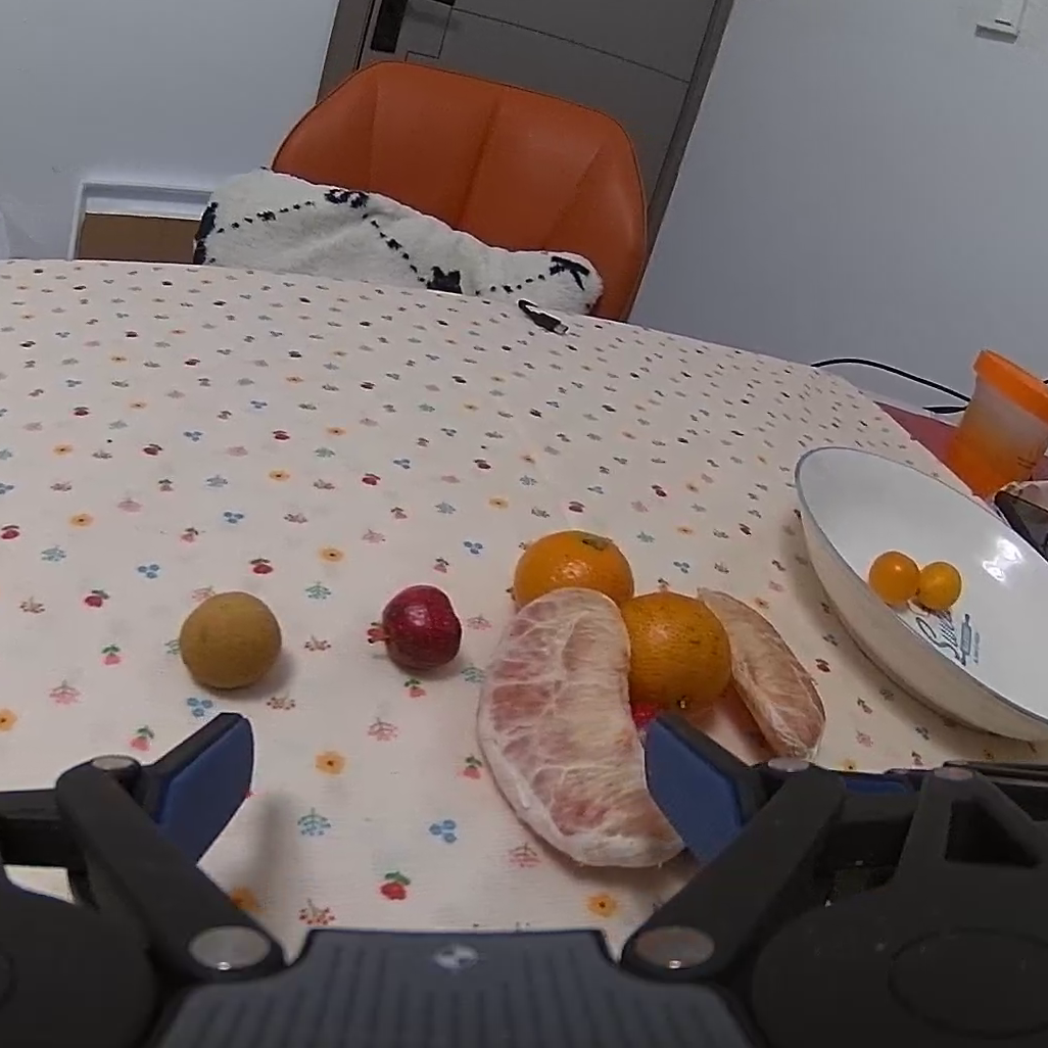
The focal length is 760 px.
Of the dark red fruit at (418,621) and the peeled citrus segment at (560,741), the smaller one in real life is the dark red fruit.
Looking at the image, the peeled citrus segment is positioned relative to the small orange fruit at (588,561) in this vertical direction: down.
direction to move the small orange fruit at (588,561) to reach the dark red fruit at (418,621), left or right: left
